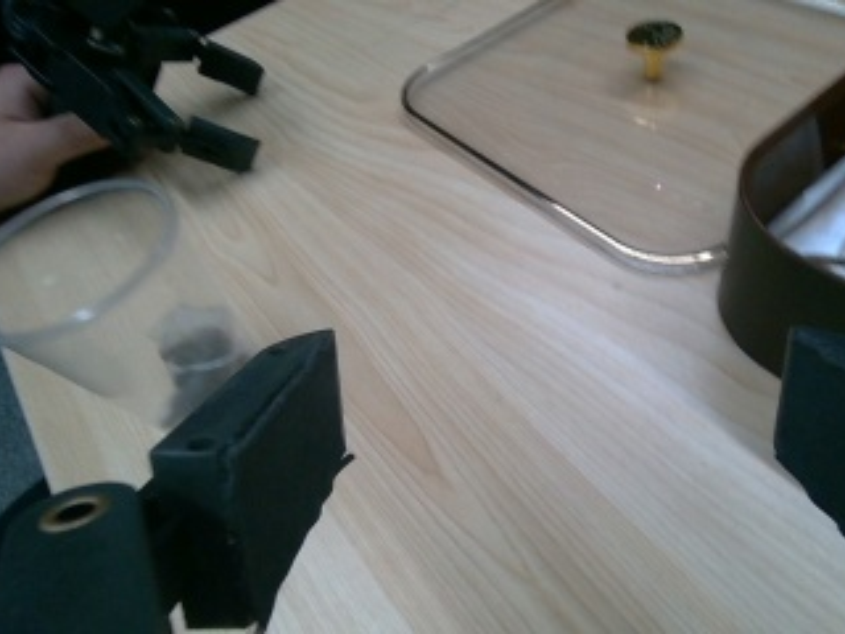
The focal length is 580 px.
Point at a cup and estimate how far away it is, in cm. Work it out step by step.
Pixel: (83, 291)
Endpoints: (71, 380), (157, 190)
Span in pixels = √((157 - 71)² + (380 - 190)²) = 209 px
Physical span ≈ 6.9 cm
Depth = focal length · physical span / span in pixels = 580 · 6.9 / 209 = 19.1 cm
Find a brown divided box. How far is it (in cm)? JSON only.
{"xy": [780, 294], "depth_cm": 19.0}
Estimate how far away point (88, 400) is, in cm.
26.4
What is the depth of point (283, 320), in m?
0.276
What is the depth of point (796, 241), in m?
0.217
